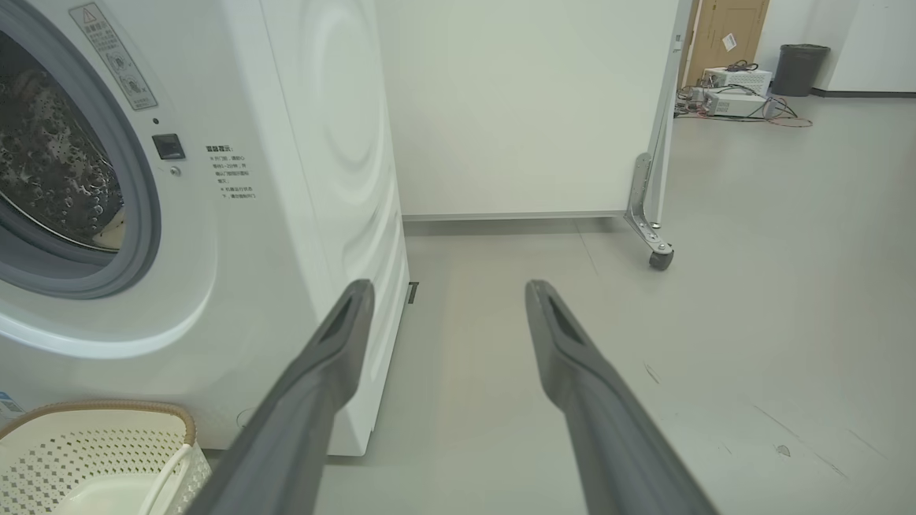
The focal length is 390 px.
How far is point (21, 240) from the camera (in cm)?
46.3
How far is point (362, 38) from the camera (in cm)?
57.3
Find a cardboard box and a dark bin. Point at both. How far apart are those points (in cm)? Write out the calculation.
Cardboard box: pixel (725, 24), depth ≈ 231.5 cm
Dark bin: pixel (801, 68), depth ≈ 218.8 cm
Gap across the image ≈ 49.6 cm
Depth gap = 231.5 - 218.8 = 12.7 cm
Straight-line distance = sqrt(gap across the image^2 + depth gap^2) = sqrt(49.6^2 + 12.7^2) = 51.2 cm
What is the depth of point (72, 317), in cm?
45.8
